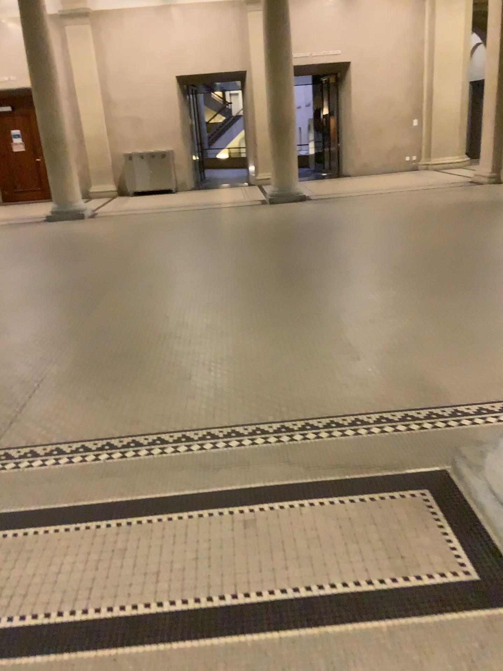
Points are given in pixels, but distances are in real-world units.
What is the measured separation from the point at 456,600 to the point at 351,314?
2.70 m

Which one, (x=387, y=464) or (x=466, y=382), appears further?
(x=466, y=382)

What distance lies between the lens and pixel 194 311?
4574mm

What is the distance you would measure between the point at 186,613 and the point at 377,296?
3.32m

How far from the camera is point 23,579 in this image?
1.91 metres

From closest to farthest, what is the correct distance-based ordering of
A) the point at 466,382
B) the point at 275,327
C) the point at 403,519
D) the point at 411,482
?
the point at 403,519, the point at 411,482, the point at 466,382, the point at 275,327

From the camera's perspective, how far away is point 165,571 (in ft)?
6.22

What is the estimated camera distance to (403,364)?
3.32 meters

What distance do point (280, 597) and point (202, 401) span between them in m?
1.44

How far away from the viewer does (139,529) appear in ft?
6.92

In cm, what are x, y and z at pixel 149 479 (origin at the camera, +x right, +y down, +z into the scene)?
(-44, 66, 242)

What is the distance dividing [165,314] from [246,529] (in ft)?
8.93

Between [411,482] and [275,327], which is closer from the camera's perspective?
[411,482]

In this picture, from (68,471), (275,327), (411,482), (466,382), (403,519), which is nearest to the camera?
(403,519)

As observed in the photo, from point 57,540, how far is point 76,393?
1326 millimetres

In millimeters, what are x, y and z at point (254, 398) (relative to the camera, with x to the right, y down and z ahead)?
(21, 385, 3062)

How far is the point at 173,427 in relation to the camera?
9.32ft

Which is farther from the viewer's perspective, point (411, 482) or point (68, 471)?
point (68, 471)

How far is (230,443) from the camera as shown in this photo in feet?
8.71

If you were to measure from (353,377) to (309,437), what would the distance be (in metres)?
0.69

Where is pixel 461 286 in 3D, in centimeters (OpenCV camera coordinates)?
(174, -35, 462)

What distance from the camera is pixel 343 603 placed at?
5.64 feet

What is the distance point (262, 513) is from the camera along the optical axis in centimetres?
214
